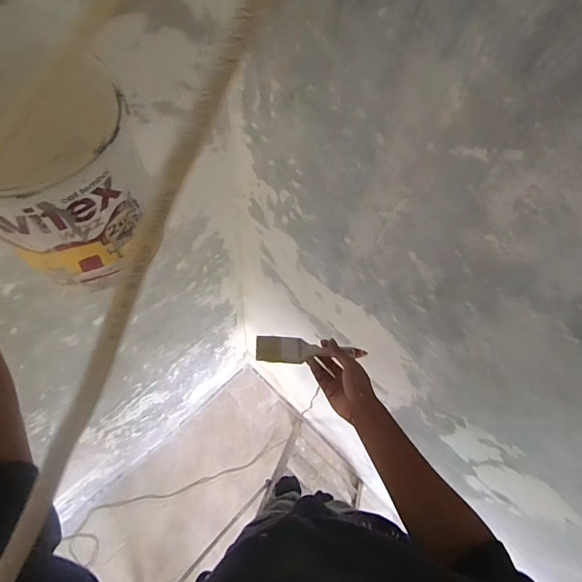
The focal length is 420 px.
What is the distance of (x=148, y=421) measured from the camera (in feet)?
5.914

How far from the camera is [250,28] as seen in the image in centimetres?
53.6

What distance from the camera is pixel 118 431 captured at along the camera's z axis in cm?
160.1

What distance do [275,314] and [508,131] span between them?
101.2 cm

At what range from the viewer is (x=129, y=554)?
2131 millimetres

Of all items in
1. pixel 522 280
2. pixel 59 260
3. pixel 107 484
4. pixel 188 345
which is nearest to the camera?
pixel 59 260

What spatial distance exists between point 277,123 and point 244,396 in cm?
195.5

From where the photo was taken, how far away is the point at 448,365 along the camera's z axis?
761 mm

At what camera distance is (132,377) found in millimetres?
1327

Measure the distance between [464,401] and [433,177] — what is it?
48.3cm

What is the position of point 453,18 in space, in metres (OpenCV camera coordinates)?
(0.141, -0.238, 0.363)

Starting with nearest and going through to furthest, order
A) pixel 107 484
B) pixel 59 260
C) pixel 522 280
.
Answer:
pixel 59 260, pixel 522 280, pixel 107 484

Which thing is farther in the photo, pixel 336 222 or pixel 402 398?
pixel 402 398

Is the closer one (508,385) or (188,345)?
(508,385)

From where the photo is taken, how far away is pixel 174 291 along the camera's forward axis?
1.091 metres

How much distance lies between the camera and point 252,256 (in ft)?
3.678

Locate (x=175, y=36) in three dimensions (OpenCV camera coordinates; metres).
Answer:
(-0.148, -0.325, 0.513)

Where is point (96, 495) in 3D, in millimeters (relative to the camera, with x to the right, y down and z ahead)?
(-959, 1003, 2028)

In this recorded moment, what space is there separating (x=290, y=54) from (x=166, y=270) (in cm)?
59.6

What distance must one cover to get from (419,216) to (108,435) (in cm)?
144.3

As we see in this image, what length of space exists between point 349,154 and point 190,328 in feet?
3.132

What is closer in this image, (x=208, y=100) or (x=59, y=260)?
(x=59, y=260)

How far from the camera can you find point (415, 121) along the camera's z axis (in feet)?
1.521
